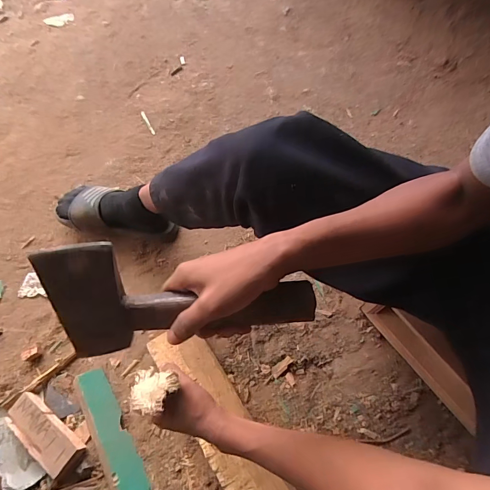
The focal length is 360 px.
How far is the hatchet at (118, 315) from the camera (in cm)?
33.0
